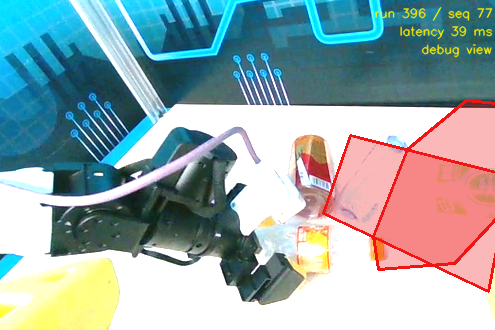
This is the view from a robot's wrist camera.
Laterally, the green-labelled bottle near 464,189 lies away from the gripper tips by 21.2 cm right.
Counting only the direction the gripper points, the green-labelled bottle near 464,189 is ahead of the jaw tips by 32.4 cm.
